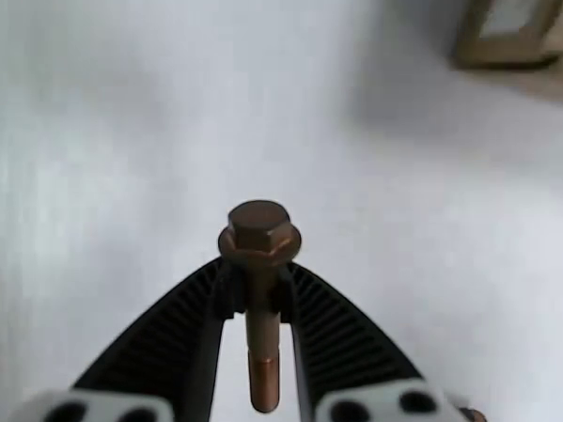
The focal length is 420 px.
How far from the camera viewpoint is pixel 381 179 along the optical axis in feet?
0.64

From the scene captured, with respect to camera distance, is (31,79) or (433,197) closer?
(31,79)

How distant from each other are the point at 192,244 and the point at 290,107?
7.8 centimetres

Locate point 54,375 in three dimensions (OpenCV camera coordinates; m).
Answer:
(-0.113, 0.082, 0.213)

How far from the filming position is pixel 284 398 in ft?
0.73

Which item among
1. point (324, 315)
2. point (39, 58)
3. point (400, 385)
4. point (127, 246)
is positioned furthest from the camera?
point (127, 246)

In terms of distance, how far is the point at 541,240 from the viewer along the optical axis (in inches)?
8.11

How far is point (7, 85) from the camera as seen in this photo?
0.17 metres

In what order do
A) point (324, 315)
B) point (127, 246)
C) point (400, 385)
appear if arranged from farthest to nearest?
point (127, 246) → point (324, 315) → point (400, 385)

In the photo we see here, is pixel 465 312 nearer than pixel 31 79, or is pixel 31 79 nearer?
pixel 31 79

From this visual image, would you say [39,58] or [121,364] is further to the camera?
[39,58]

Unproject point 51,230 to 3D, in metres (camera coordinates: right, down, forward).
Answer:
(-0.105, 0.009, 0.194)

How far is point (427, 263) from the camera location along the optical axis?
0.21 metres

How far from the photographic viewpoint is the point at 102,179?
0.19m

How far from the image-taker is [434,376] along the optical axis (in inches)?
8.80

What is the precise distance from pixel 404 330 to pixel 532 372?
0.07 metres

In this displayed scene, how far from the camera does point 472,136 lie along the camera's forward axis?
0.622 ft

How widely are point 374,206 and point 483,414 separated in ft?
0.44

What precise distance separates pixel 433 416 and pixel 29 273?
7.53 inches

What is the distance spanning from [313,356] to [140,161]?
12.9cm

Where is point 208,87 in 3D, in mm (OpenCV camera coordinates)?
(-31, -52, 178)

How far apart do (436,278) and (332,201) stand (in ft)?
0.22

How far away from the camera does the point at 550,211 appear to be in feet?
0.66
